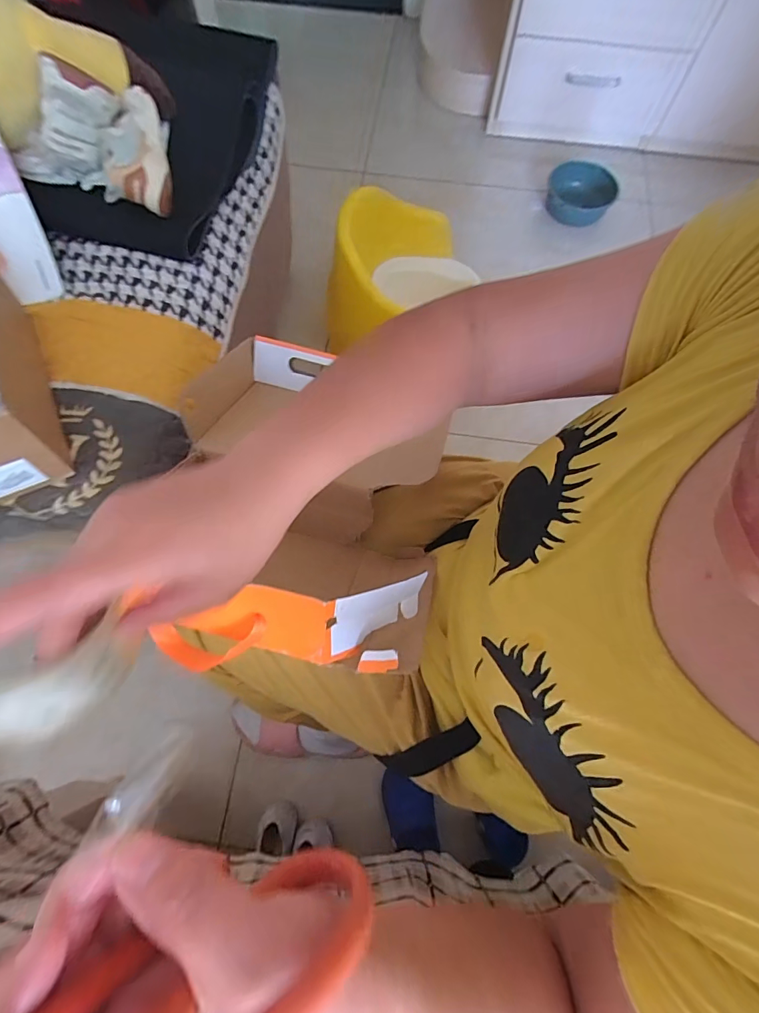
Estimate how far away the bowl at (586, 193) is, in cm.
117.3
